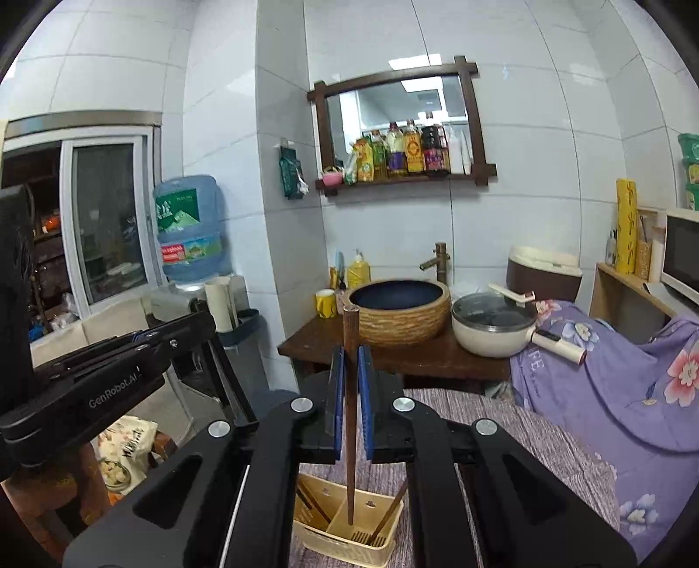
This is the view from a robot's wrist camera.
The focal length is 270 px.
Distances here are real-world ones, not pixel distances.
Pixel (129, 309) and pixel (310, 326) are 788 millimetres apart.
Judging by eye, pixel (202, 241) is 839 millimetres from the camera.
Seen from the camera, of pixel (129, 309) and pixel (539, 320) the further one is pixel (129, 309).
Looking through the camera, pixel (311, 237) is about 1171 millimetres away.
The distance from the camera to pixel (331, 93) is 1025 millimetres.
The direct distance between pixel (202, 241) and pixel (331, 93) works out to 870 millimetres.
